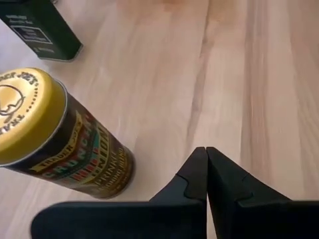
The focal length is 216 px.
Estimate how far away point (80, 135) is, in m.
0.118
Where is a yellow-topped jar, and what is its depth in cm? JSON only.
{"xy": [31, 126], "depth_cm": 9.1}
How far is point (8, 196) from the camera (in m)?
0.193
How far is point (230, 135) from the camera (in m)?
0.187
